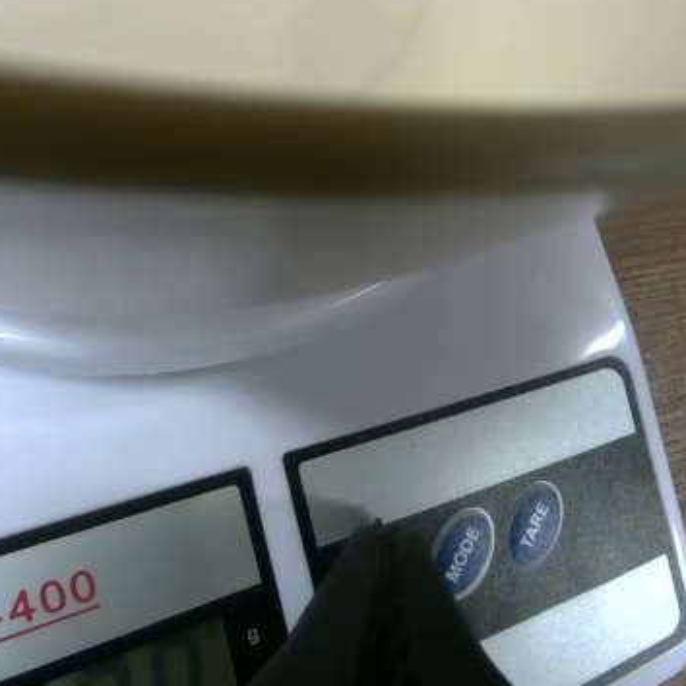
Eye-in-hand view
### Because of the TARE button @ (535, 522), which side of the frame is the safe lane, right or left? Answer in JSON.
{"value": "left"}

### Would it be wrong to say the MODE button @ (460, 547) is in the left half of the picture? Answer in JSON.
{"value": "yes"}

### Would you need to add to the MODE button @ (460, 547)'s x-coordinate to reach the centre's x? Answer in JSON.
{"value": "no"}

